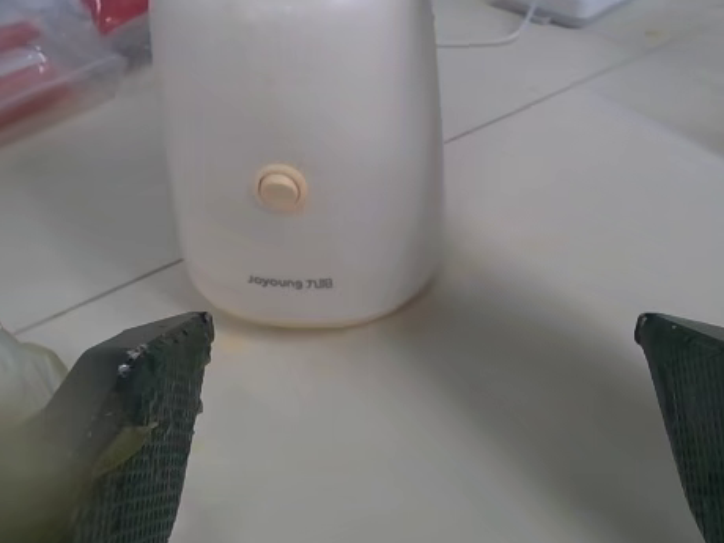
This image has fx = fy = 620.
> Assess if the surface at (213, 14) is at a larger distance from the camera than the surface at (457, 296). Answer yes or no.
No.
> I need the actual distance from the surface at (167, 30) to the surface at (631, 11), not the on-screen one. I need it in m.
Roughly 0.493 metres.
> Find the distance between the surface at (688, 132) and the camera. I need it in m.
Roughly 0.405 metres.
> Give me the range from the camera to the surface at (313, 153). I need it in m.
Roughly 0.230 metres.
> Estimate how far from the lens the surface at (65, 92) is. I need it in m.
Roughly 0.465 metres.
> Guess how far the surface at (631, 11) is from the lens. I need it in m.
Roughly 0.567 metres.
